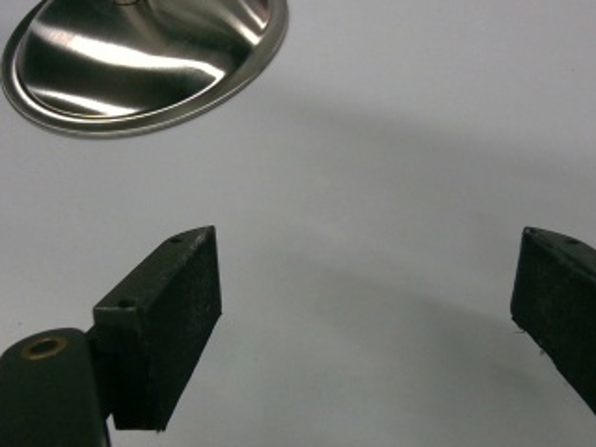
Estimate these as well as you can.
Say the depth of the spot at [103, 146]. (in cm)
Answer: The depth is 17.9 centimeters.
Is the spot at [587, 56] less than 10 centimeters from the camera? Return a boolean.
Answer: false
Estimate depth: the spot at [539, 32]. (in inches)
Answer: I'd say 7.0 inches.
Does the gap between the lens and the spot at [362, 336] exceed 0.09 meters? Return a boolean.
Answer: true
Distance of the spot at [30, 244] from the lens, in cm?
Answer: That's 15.8 centimeters.
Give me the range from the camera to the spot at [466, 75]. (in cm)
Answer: Approximately 17.1 centimeters.
